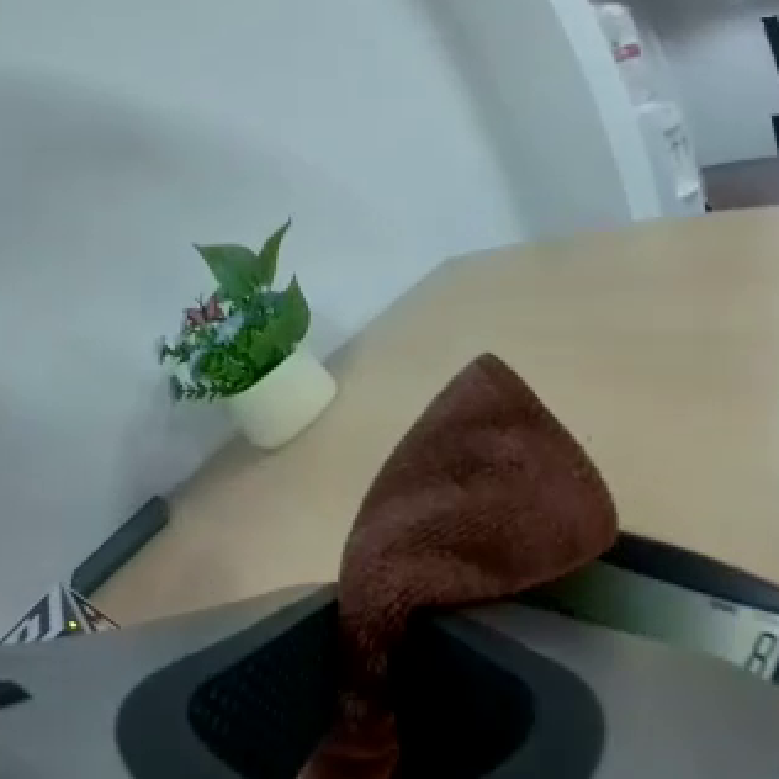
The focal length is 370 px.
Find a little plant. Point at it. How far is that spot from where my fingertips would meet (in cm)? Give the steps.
Where the fingertips would meet: pixel (351, 567), depth: about 10.7 cm
Little plant: pixel (242, 331), depth: about 36.7 cm
Ahead = object depth - fingertip depth = 36.7 - 10.7 = 26.0 cm
Right of the fingertips: about -12.8 cm
Down from the fingertips: about -11.6 cm
Distance = sqrt(ahead^2 + right^2 + down^2) = sqrt(26.0^2 + (-12.8)^2 + (-11.6)^2) = 31.2 cm
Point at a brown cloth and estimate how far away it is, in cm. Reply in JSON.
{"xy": [489, 501], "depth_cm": 9.2}
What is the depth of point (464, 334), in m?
0.431
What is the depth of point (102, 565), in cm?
36.8
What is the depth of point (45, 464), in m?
0.370
